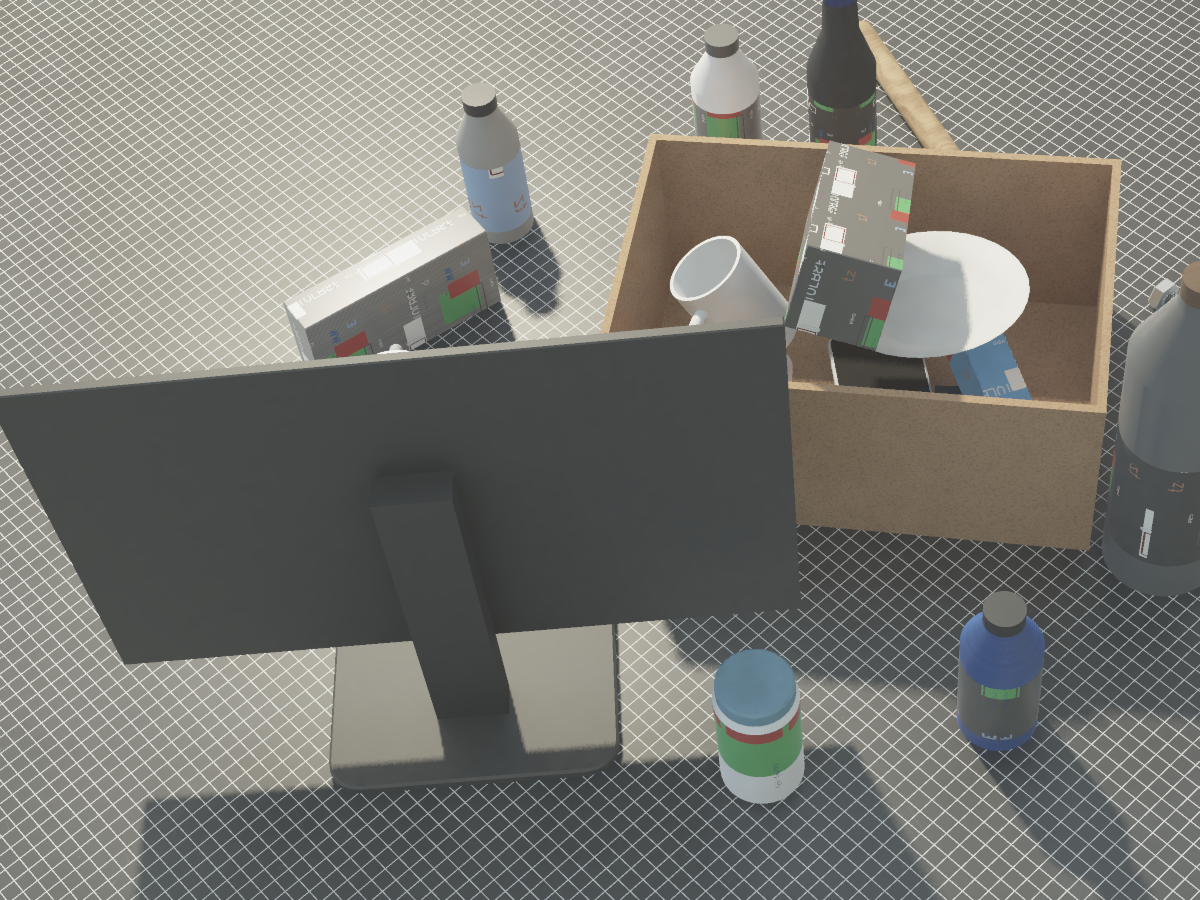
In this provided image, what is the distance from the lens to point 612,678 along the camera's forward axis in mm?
1625

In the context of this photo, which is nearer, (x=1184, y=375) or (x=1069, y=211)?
(x=1184, y=375)

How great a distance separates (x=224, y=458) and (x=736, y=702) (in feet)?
1.27

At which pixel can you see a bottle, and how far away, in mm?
(1000, 674), 1485 mm

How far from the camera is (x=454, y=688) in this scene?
1.59 m

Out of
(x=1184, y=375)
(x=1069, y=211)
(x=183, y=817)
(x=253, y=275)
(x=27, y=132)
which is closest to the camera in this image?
(x=1184, y=375)

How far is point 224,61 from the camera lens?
2.14 m

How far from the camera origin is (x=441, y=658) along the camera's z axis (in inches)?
61.17

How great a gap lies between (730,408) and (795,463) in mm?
276

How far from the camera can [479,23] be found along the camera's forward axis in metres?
2.13

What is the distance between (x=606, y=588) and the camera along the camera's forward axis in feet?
5.04

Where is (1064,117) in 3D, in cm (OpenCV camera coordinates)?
(42.8, -30.6, 196.2)

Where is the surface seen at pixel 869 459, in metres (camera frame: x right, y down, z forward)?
(0.205, 0.007, 1.625)

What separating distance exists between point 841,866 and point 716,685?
0.17 metres

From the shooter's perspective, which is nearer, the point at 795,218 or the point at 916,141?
the point at 795,218

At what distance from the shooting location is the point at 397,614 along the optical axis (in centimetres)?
155.5

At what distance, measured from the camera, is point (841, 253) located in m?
1.54

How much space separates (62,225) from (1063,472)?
3.216 feet
